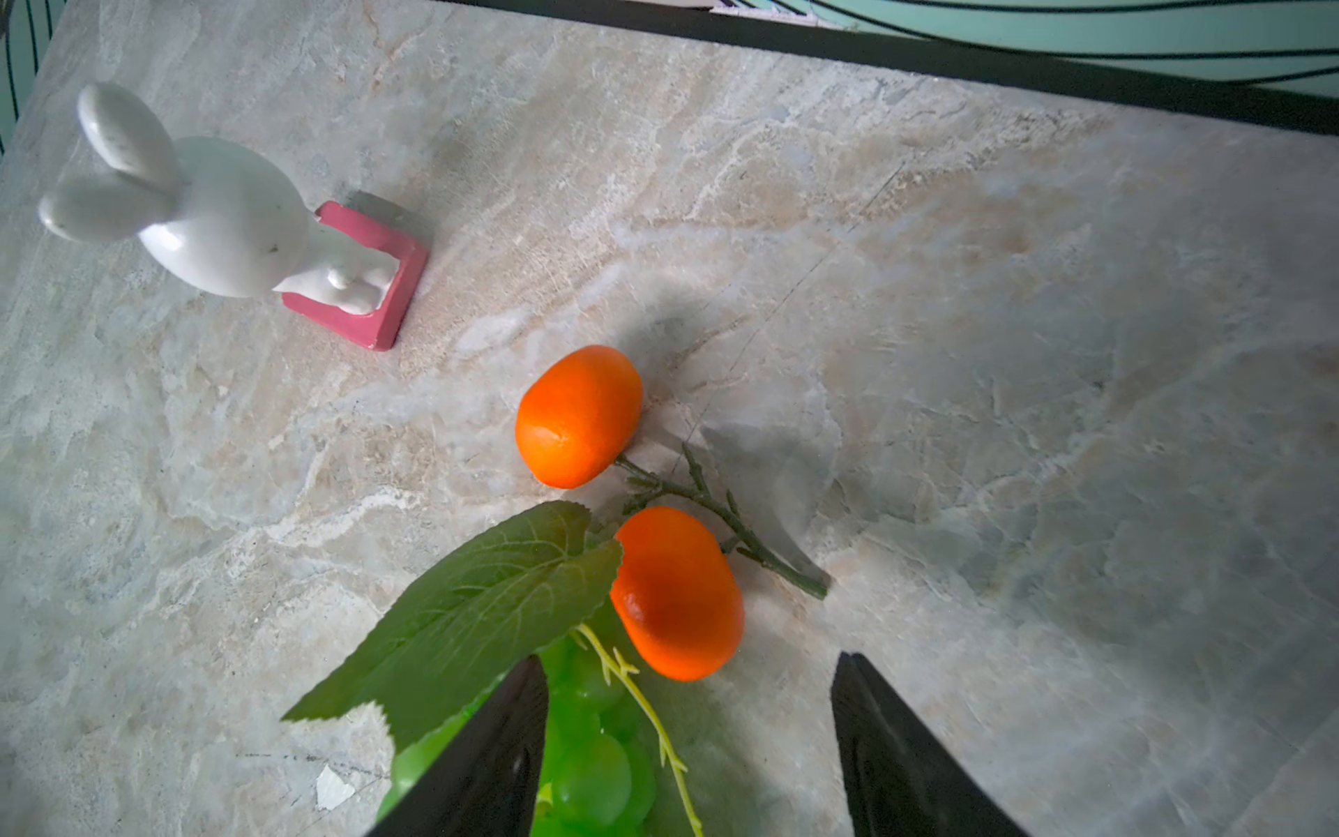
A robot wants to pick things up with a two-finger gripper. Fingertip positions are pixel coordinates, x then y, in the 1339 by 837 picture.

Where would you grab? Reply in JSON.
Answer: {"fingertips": [[510, 458], [726, 400]]}

